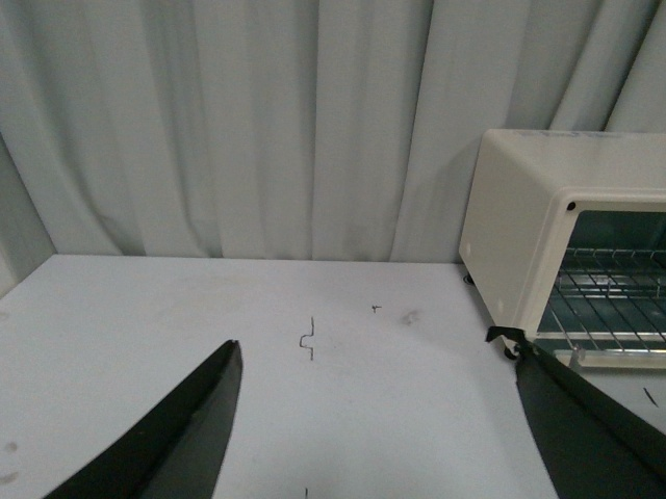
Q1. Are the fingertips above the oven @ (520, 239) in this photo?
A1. No.

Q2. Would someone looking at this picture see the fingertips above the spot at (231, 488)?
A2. Yes.

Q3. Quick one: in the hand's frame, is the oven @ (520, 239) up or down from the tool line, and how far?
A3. Shift 11.4cm down.

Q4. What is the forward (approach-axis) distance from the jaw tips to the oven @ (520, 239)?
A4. Roughly 27.0cm.

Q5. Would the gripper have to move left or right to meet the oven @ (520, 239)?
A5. Right, I think.

